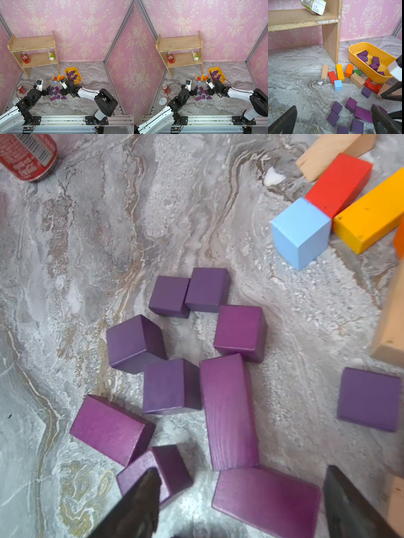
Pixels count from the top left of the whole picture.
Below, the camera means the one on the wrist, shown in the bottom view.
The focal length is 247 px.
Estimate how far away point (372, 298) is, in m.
0.175
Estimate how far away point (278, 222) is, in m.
0.178
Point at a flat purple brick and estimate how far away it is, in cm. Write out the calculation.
Position in the image: (265, 504)
Edges: (217, 481), (316, 520)
Apparent span = √((316 - 217)² + (520 - 481)²) = 106 px
Physical span ≈ 5.9 cm
Distance from the camera = focal length · physical span / apparent span = 247 · 5.9 / 106 = 13.7 cm
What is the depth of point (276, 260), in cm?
20.3
